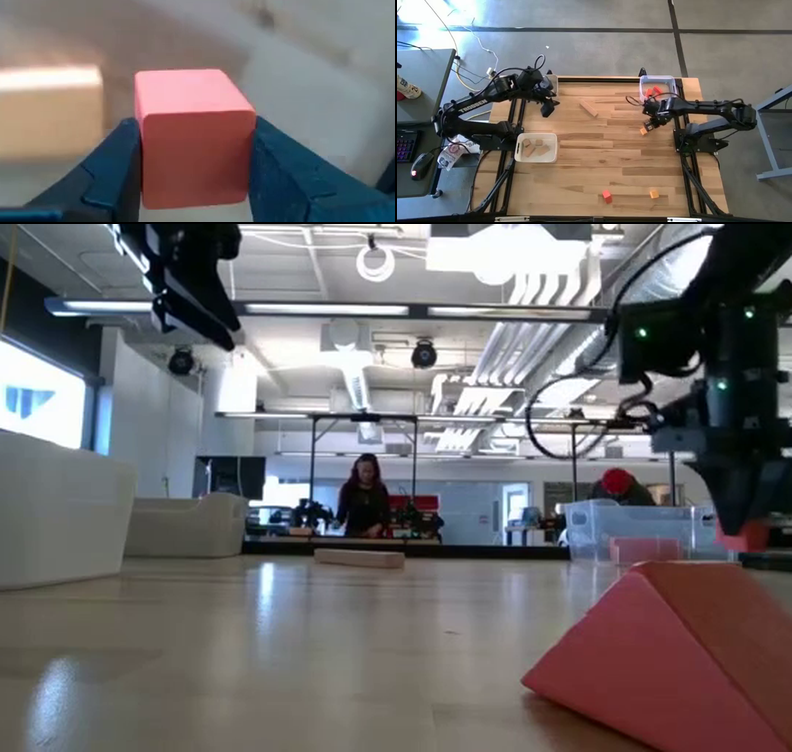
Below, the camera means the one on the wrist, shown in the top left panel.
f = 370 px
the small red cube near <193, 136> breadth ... 3 centimetres
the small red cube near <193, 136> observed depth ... 9 centimetres
